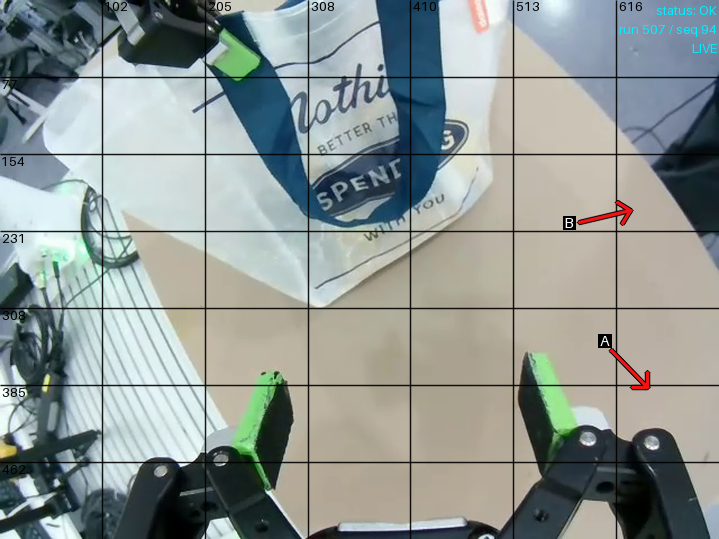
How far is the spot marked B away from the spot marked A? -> They're about 20.2 centimetres apart.
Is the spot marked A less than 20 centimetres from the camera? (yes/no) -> no
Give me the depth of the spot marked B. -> 39.3 centimetres.
